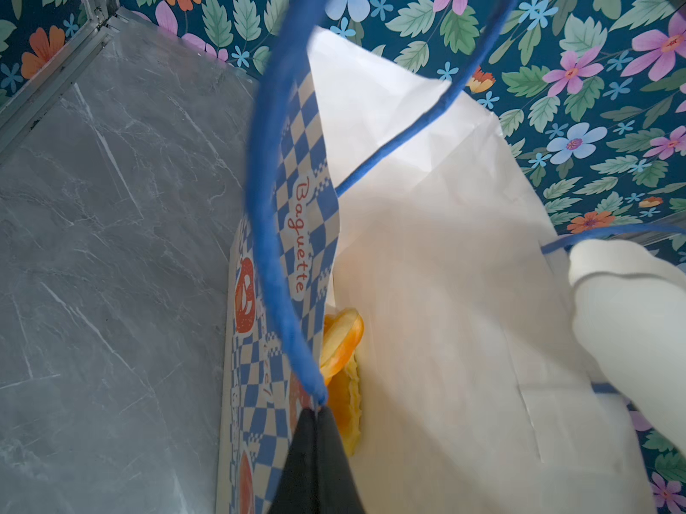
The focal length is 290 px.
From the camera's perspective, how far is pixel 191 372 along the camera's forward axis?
303 millimetres

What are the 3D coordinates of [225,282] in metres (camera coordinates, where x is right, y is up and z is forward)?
(-0.152, -0.031, 0.356)

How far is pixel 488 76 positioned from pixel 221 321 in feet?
1.823

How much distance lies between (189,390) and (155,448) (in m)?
0.055

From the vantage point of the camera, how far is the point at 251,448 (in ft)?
0.419

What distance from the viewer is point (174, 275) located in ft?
1.086

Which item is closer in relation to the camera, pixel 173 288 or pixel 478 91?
pixel 173 288

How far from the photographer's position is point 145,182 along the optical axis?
1.165 ft

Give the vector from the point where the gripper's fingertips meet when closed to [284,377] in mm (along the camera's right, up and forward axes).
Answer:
(-13, 10, 11)

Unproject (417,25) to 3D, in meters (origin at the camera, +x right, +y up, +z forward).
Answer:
(0.113, 0.333, 0.457)

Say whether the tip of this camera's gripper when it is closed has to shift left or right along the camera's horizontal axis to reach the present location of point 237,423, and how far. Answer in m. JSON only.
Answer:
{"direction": "left", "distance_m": 0.049}

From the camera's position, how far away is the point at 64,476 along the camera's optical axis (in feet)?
0.750

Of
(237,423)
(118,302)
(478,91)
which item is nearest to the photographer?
(237,423)

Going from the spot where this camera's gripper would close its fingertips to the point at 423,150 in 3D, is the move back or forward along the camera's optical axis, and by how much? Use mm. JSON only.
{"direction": "forward", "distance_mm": 132}

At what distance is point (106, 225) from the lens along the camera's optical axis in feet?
1.032

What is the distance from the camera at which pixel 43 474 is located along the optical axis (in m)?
0.223

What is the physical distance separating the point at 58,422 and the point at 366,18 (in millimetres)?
608

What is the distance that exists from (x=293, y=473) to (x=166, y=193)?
1.286ft

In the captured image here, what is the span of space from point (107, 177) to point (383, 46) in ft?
1.482

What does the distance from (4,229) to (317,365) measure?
0.391m

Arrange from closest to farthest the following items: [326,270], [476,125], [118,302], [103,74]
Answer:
[326,270], [476,125], [118,302], [103,74]

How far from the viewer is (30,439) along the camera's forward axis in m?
0.226

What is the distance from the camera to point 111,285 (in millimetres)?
296

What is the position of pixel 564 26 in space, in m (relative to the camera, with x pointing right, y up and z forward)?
(0.316, 0.310, 0.444)

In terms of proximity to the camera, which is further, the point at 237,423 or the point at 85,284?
the point at 85,284

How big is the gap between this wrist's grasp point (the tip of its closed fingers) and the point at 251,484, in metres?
0.062

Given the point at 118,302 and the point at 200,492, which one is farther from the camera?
the point at 118,302
